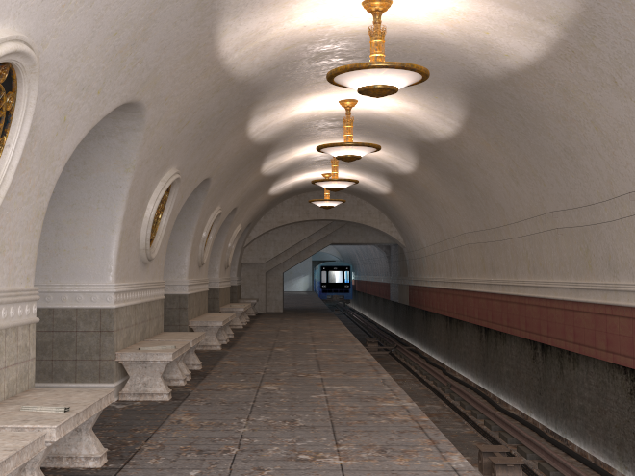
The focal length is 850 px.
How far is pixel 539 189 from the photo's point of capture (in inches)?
471

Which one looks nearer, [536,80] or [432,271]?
[536,80]

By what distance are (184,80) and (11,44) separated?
3869 millimetres

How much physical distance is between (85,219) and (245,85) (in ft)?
8.63

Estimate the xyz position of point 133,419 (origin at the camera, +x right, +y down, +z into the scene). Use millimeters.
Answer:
(-1682, 1658, 7757)

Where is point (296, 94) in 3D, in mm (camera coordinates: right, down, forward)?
(-296, -2039, 12076)

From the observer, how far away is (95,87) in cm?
623

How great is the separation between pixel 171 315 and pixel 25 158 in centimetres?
955

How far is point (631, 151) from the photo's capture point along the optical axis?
8611 mm

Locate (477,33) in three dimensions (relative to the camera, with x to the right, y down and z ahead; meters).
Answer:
(1.66, -2.13, 8.89)

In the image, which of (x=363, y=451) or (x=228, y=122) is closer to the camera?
(x=363, y=451)

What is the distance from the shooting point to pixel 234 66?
29.8 feet

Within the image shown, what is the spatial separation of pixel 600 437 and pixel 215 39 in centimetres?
692

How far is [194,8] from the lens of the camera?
265 inches

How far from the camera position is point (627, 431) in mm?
10005

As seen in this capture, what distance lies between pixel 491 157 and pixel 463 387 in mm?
6641

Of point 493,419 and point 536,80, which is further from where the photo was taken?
point 493,419

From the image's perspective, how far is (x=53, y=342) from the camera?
8.84 metres

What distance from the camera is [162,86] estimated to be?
7.73 metres

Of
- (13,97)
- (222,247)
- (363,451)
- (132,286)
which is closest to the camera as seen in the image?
(13,97)

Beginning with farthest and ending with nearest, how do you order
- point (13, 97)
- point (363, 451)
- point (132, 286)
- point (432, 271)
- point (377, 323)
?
point (377, 323)
point (432, 271)
point (132, 286)
point (363, 451)
point (13, 97)

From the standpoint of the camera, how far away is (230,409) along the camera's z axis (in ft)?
27.6

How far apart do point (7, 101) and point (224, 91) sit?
201 inches
